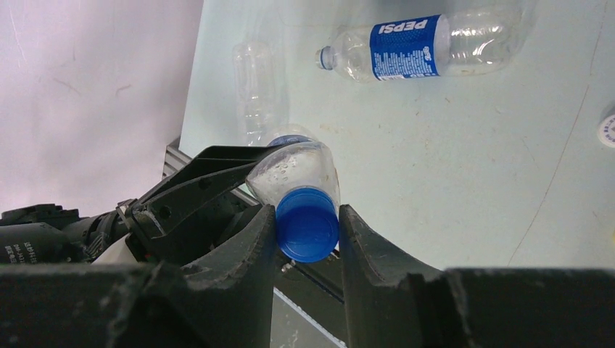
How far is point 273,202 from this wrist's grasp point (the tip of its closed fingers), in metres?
0.063

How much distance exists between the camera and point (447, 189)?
363 mm

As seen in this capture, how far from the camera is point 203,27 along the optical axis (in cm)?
65.2

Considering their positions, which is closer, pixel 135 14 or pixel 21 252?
pixel 21 252

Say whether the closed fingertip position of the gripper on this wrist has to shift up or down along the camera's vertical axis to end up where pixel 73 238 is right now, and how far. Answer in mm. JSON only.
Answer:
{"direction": "down", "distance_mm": 28}

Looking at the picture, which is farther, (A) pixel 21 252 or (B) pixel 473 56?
(B) pixel 473 56

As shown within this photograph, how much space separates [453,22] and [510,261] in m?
0.253

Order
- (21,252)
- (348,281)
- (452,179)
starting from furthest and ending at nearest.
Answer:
(452,179) → (21,252) → (348,281)

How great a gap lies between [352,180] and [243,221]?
22.3 centimetres

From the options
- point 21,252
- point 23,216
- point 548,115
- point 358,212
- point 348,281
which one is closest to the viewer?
point 348,281

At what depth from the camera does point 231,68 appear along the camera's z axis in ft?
1.967

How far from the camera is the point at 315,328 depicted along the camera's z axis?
0.489 m

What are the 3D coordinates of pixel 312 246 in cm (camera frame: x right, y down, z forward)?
(0.1, 3.3, 14.1)

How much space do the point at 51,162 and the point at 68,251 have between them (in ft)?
1.706

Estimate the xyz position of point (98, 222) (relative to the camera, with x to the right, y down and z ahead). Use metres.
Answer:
(-0.157, 0.036, 0.230)

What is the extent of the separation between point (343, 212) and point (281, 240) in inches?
1.22

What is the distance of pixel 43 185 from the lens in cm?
60.0

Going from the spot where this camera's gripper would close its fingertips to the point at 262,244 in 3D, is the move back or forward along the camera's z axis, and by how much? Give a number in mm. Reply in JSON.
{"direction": "back", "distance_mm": 47}

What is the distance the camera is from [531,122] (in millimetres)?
311

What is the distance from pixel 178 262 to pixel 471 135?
12.50 inches

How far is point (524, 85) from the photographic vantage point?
313 mm

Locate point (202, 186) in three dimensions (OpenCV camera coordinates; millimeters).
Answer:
(-70, 8, 203)

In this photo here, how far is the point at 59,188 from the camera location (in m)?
0.621

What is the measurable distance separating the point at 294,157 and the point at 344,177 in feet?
0.819

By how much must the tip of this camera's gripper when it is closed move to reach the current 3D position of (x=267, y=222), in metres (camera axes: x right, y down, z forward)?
(-0.016, 0.001, -0.031)

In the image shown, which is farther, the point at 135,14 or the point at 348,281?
the point at 135,14

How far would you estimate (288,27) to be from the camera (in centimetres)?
50.5
